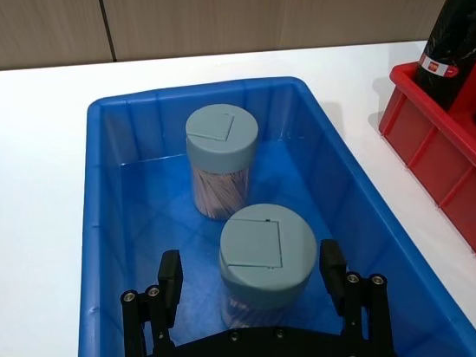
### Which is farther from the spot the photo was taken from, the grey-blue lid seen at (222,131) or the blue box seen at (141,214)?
blue box

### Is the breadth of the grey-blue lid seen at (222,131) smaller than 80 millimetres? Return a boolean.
true

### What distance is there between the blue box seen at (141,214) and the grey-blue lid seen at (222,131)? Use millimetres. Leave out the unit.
105

